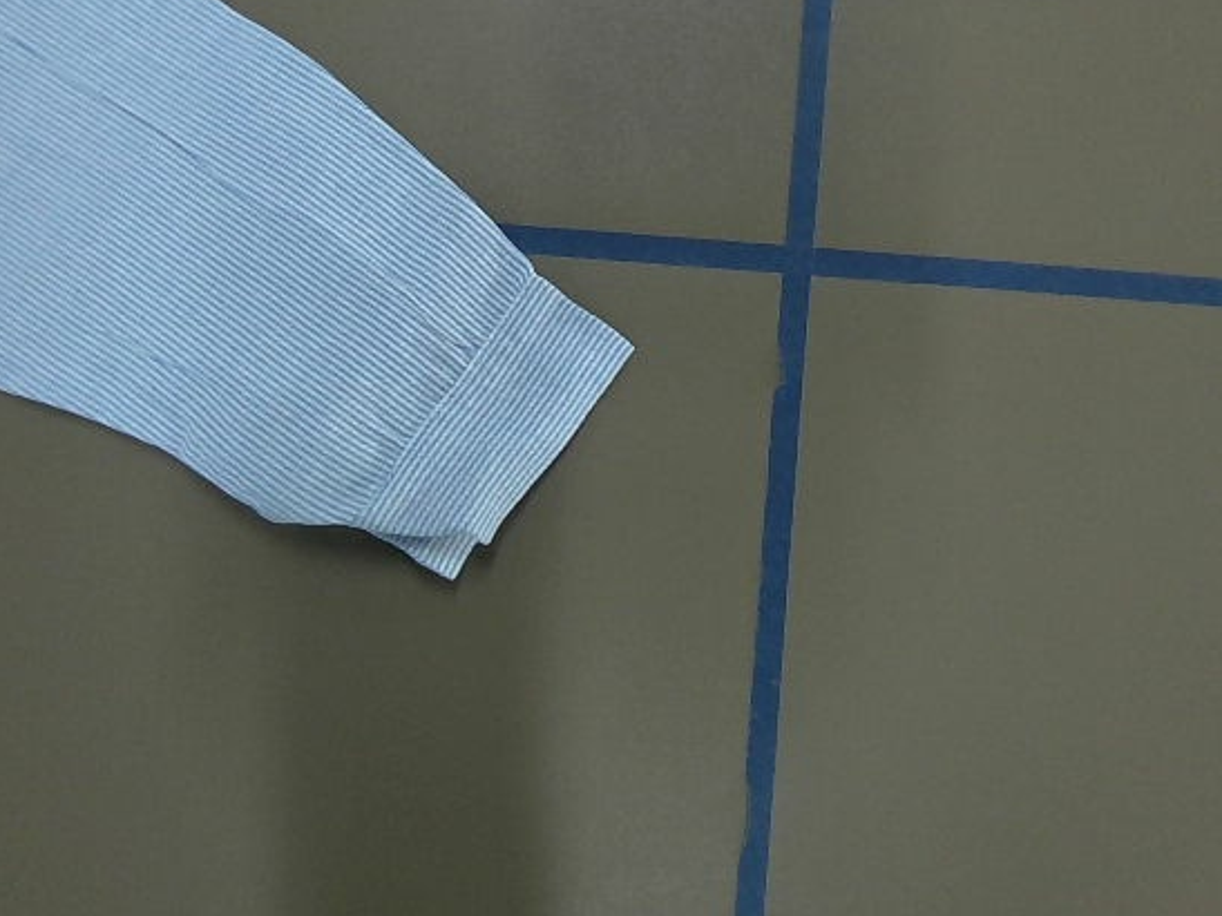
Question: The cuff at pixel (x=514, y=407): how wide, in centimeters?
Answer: Around 4.1 cm

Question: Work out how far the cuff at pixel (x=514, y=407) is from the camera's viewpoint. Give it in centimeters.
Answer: Around 35.6 cm

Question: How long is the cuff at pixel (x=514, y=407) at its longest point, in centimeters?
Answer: Around 10.3 cm

